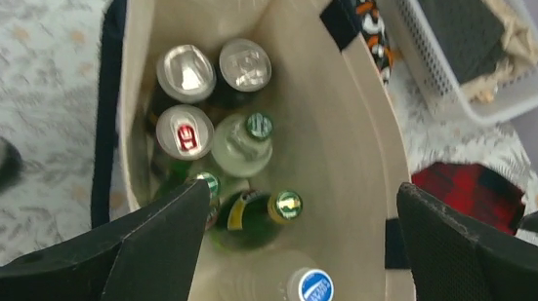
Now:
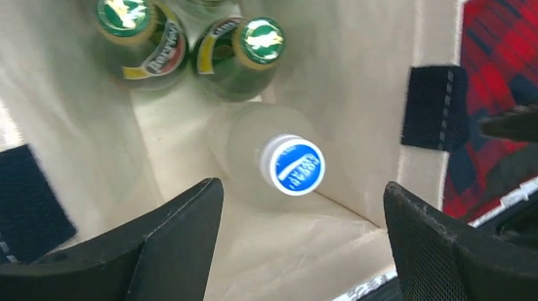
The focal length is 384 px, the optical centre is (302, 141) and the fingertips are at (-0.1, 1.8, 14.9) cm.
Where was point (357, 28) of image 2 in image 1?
[346, 196]
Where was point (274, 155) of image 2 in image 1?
[300, 281]
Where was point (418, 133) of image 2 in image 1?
[395, 260]
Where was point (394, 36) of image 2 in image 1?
[372, 200]
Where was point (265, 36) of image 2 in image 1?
[290, 200]
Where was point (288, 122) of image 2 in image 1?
[301, 260]
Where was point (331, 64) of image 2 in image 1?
[327, 221]
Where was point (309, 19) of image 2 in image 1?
[308, 191]
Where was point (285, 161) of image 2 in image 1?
[308, 285]
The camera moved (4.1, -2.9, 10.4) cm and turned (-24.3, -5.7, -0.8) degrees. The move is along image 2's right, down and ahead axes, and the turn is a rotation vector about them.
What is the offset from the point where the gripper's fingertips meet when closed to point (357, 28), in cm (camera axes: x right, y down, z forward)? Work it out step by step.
In image 1: (346, 196)
Lens distortion: small
Corrected for the turn = (346, 196) rotated by (24.3, 5.7, 0.8) degrees = (388, 30)
Disparity in x = 388 - 357 = 31 px
Pixels from centre = 388 - 302 = 86 px
Depth = (focal length * move right - pixels from centre * move ahead) / disparity = (384 * 4.1 - 86 * 10.4) / 31 = (1574.4 - 894.4) / 31 = 680 / 31 = 21.9 cm
Right of the camera = (x - centre x) * depth / focal length = (357 - 302) * 21.9 / 384 = 3.1 cm
Down from the camera = (y - centre y) * depth / focal length = (28 - 141) * 21.9 / 384 = -6.4 cm
From the fingertips = (right, down, depth) - fingertips = (3.1, -6.4, 21.9) - (-0.1, 1.8, 14.9) = (3.2, -8.2, 7.0) cm
Would closing now pinch that exact spot? no
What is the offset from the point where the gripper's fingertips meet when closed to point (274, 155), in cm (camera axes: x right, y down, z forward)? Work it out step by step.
In image 1: (300, 281)
Lens distortion: small
Corrected for the turn = (300, 281) rotated by (24.3, 5.7, 0.8) degrees = (337, 113)
Disparity in x = 337 - 274 = 63 px
Pixels from centre = 337 - 302 = 35 px
Depth = (focal length * move right - pixels from centre * move ahead) / disparity = (384 * 4.1 - 35 * 10.4) / 63 = (1574.4 - 364) / 63 = 1210.4 / 63 = 19.2 cm
Right of the camera = (x - centre x) * depth / focal length = (274 - 302) * 19.2 / 384 = -1.4 cm
Down from the camera = (y - centre y) * depth / focal length = (155 - 141) * 19.2 / 384 = 0.7 cm
From the fingertips = (right, down, depth) - fingertips = (-1.4, 0.7, 19.2) - (-0.1, 1.8, 14.9) = (-1.3, -1.1, 4.3) cm
Would closing now pinch that exact spot? no
